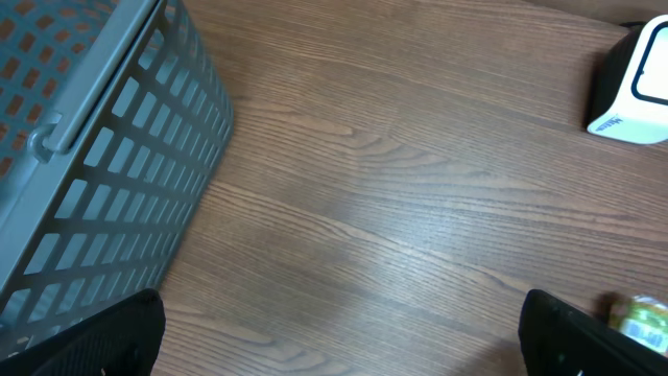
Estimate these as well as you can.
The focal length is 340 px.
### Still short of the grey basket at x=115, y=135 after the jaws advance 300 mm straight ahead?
no

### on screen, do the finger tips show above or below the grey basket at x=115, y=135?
In the photo, the finger tips are below the grey basket at x=115, y=135.

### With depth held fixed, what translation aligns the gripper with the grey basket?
That's 145 mm to the left and 6 mm up.

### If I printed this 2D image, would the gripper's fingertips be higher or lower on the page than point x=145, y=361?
The gripper's fingertips are higher in the 2D image.

